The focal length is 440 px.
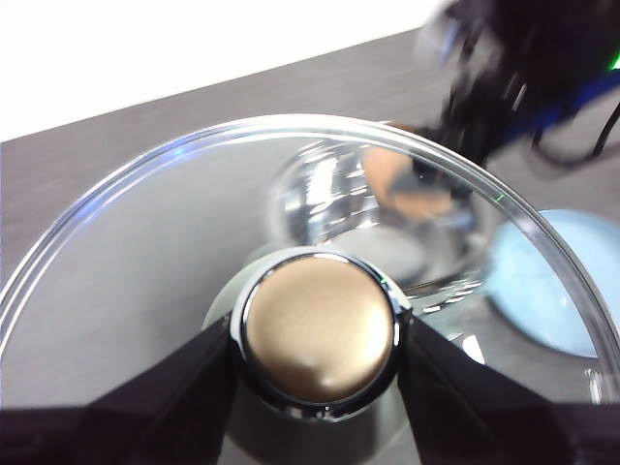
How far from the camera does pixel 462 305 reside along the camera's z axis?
0.413 metres

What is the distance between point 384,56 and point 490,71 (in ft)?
2.093

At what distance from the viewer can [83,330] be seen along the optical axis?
0.522 m

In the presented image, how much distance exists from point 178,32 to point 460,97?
23.80 inches

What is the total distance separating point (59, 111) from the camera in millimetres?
768

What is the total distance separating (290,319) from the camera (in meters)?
0.104

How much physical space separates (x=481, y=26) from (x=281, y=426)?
0.845 ft

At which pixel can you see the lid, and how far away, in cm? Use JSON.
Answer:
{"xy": [146, 263], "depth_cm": 57.7}

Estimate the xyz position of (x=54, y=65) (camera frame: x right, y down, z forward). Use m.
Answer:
(-0.422, -0.270, 0.711)

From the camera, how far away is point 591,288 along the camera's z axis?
6.39 inches

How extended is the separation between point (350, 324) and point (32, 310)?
0.569 m

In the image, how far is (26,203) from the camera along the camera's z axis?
67.0 cm

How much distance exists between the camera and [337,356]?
101 millimetres

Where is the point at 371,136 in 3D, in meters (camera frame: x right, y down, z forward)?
(0.025, -0.045, 0.206)

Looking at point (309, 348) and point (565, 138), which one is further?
point (565, 138)

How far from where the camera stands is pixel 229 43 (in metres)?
0.812

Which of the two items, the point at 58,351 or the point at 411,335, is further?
the point at 58,351

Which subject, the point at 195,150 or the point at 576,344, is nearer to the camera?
the point at 195,150
